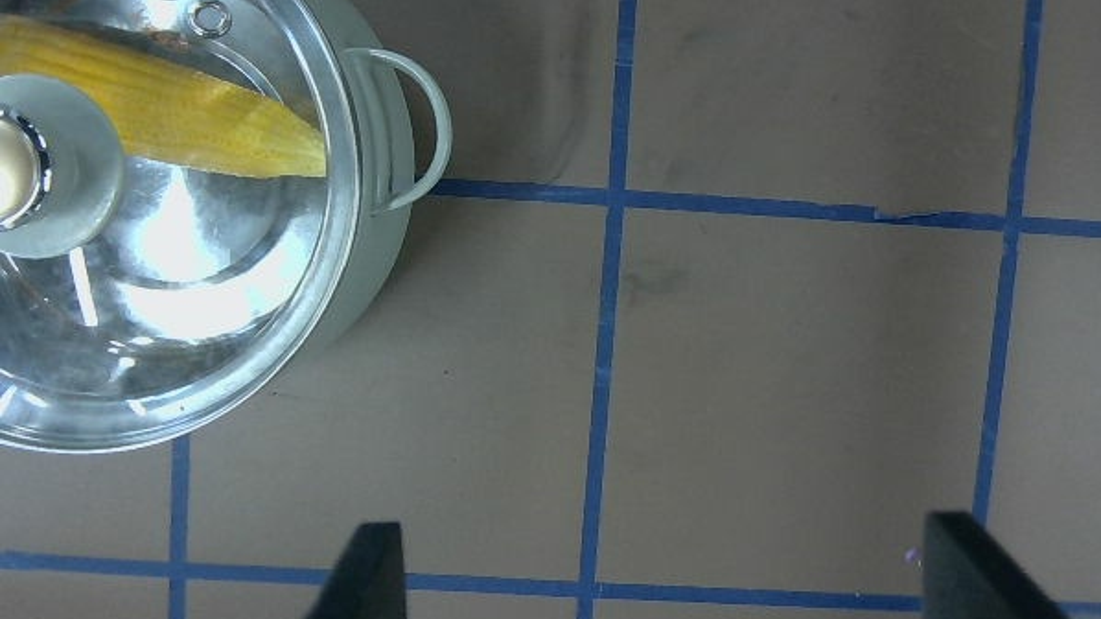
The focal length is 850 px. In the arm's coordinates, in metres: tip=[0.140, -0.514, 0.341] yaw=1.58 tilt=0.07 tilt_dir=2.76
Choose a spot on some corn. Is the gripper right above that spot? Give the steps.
Corn: pixel (173, 113)
Where the gripper would land: (602, 299)
Offset right in the image ≈ -0.200 m
Offset up in the image ≈ 0.103 m
Image right, in the arm's axes = (cos(yaw), sin(yaw)) = (cos(1.58), sin(1.58)) = (-0.009, 1.000)
Image up, in the arm's axes = (-sin(yaw), cos(yaw)) = (-1.000, -0.009)
Move = offset right × image right + offset up × image up = -0.200 × (-0.009, 1.000) + 0.103 × (-1.000, -0.009) = (-0.101, -0.201) m
Goal = tip + move = (0.140, -0.514) + (-0.101, -0.201) = (0.039, -0.715) m
Length of the move = √((-0.101)² + (-0.201)²) = 0.225 m
Lined up (within 0.02 m)? 0.225 ≥ 0.02, so no
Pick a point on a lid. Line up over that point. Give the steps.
Lid: pixel (177, 220)
Where the gripper would land: (602, 299)
Offset right in the image ≈ -0.213 m
Offset up in the image ≈ 0.053 m
Image right, in the arm's axes = (cos(yaw), sin(yaw)) = (cos(1.58), sin(1.58)) = (-0.009, 1.000)
Image up, in the arm's axes = (-sin(yaw), cos(yaw)) = (-1.000, -0.009)
Move = offset right × image right + offset up × image up = -0.213 × (-0.009, 1.000) + 0.053 × (-1.000, -0.009) = (-0.051, -0.213) m
Goal = tip + move = (0.140, -0.514) + (-0.051, -0.213) = (0.089, -0.727) m
Length of the move = √((-0.051)² + (-0.213)²) = 0.219 m
Lined up before moving (within 0.02 m)? 0.219 ≥ 0.02, so no
